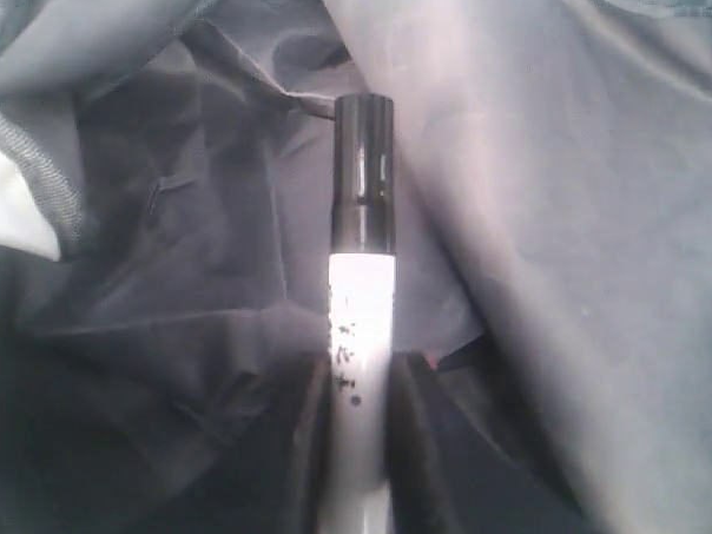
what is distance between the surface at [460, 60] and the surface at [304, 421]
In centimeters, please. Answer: Looks like 13.0 centimeters.
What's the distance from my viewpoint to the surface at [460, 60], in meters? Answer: Roughly 0.177 meters.
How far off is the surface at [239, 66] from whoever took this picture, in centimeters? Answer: The surface at [239, 66] sits about 22.4 centimeters away.
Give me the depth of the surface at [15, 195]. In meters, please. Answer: About 0.133 meters from the camera.
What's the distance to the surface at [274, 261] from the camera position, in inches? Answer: Roughly 8.0 inches.
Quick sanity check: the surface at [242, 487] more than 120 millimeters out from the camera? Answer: no
